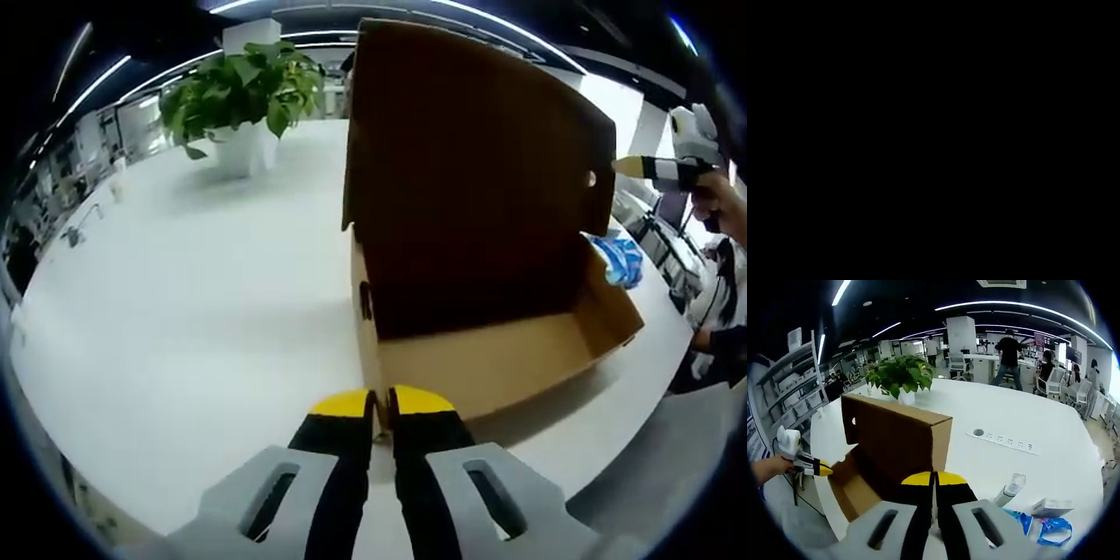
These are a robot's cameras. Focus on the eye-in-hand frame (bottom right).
Relative to the camera, the power strip near (x=1003, y=442) sits at a depth of 14.9 inches.
The Euclidean distance from the point at (x=975, y=355) to the point at (x=868, y=338) measures 214.3 inches.
In this image, the depth of the point at (x=959, y=461) is roughly 13.7 inches.
